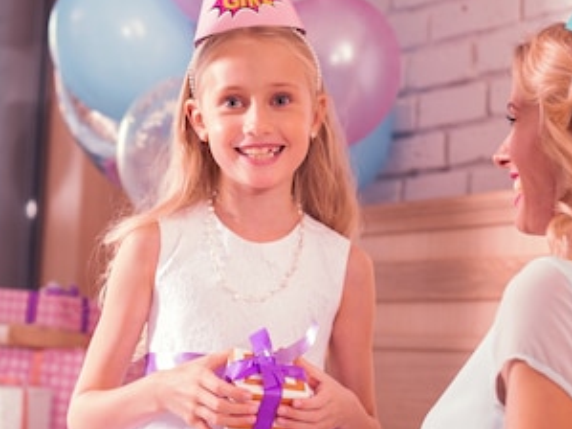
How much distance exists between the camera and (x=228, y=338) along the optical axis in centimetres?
217

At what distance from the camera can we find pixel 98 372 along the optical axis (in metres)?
2.12

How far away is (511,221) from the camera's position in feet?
9.47

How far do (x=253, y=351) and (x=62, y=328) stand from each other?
1781mm

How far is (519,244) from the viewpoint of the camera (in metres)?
2.89

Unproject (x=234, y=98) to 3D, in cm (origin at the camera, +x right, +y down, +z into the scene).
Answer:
(-8, -17, 219)

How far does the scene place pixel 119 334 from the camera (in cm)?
216

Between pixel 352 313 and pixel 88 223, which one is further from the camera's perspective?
pixel 88 223

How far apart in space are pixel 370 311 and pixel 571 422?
100cm

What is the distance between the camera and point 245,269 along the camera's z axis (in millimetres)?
2230

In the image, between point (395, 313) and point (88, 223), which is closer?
point (395, 313)

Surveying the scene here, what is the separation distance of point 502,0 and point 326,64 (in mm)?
469

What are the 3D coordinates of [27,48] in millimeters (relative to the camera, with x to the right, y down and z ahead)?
(-810, -520, 4542)

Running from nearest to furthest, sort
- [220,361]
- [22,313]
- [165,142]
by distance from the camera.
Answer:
[220,361] < [165,142] < [22,313]

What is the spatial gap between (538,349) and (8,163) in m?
3.36

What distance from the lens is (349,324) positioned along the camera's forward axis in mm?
2265

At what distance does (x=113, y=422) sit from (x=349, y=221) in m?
0.54

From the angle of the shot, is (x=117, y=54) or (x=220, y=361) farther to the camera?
(x=117, y=54)

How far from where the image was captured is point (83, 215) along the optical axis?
4.27 meters

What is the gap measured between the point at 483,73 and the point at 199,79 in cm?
109

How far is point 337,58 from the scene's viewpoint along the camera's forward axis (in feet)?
9.77

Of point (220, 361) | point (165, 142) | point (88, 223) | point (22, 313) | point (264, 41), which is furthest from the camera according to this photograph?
point (88, 223)

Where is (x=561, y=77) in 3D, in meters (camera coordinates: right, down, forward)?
(0.28, -0.14, 1.54)
